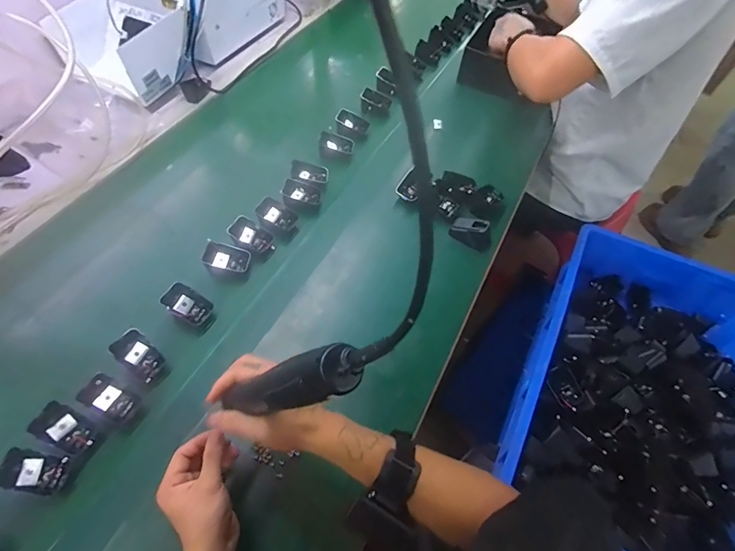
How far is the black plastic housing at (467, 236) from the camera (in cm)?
73.7
